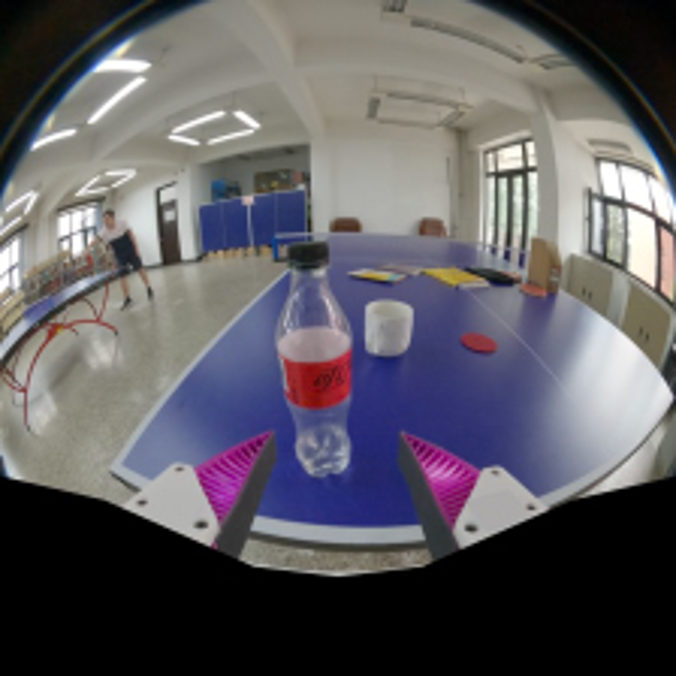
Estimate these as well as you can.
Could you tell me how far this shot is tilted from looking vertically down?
63°
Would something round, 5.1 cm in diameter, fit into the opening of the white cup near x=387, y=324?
yes
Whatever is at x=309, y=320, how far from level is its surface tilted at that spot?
69°
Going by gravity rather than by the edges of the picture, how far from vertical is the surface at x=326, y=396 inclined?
2°
